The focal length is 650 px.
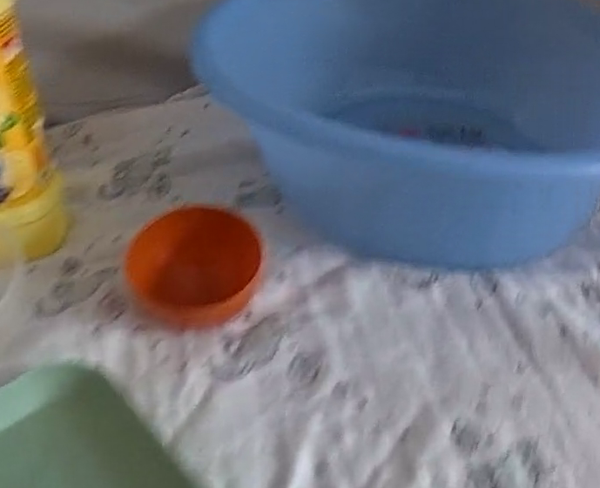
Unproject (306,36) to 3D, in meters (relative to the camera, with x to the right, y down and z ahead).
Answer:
(0.008, -0.147, 0.442)

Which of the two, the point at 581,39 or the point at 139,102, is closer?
the point at 581,39

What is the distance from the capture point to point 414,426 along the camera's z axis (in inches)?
10.12

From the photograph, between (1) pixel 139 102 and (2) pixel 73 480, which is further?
(1) pixel 139 102

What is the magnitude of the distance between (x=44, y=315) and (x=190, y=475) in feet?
0.47

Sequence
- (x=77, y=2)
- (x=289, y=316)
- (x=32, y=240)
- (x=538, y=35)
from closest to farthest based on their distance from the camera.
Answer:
(x=289, y=316) < (x=32, y=240) < (x=538, y=35) < (x=77, y=2)

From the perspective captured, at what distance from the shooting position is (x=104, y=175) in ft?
1.37

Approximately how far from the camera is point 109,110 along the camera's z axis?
467 mm

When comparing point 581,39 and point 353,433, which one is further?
point 581,39

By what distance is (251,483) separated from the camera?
23.8cm

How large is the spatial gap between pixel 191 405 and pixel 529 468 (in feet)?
0.48

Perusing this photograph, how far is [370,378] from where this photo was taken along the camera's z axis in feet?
0.92

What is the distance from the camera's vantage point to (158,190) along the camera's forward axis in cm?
41.2

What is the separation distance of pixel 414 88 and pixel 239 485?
34.2 cm

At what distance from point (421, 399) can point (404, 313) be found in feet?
0.18

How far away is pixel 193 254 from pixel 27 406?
111 mm

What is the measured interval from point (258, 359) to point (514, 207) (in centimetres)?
13.8

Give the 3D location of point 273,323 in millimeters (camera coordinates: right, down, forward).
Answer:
(-13, 38, 312)

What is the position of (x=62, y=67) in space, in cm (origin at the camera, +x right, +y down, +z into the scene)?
(-17.3, -14.0, 45.9)

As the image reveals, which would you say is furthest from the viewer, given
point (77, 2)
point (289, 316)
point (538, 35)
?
point (77, 2)

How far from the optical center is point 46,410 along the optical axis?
0.27 metres

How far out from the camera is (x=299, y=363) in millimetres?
290

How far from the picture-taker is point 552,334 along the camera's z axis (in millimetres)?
295
